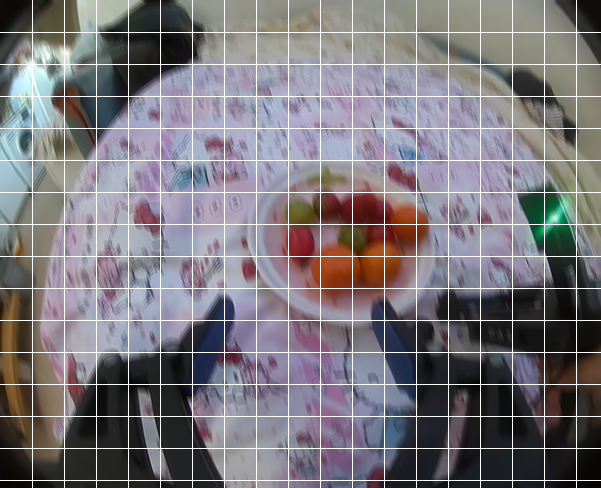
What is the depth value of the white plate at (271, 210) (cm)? 24.4cm.
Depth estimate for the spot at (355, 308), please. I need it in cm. 19.8cm.
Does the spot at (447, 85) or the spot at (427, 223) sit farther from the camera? The spot at (447, 85).
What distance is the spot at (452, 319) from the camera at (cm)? 17.6cm.
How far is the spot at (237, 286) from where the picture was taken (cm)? 20.2cm.
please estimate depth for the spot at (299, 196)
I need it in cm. 26.8cm.
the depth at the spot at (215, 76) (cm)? 47.2cm.
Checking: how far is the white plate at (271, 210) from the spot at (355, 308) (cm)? 13.1cm.
